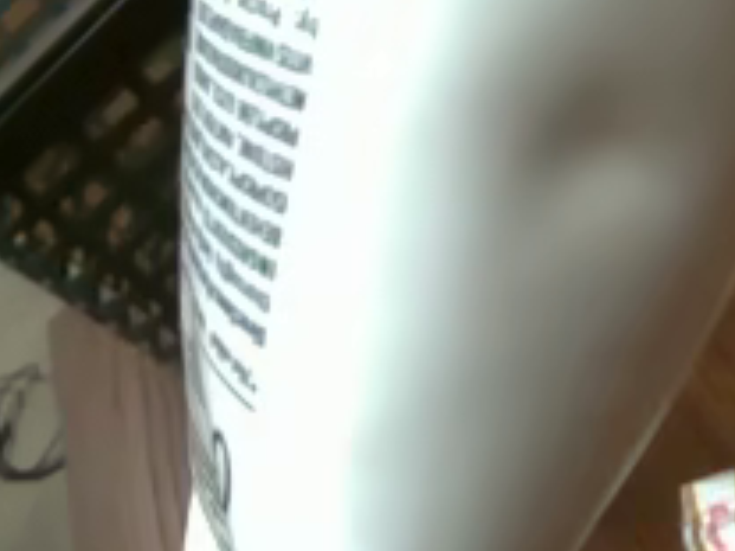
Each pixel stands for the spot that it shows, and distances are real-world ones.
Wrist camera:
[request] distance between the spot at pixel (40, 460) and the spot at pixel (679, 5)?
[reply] Roughly 266.6 centimetres.
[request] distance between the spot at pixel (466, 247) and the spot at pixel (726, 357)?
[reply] Roughly 48.5 centimetres.
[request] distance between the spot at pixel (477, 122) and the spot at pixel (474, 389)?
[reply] Roughly 1.7 centimetres.
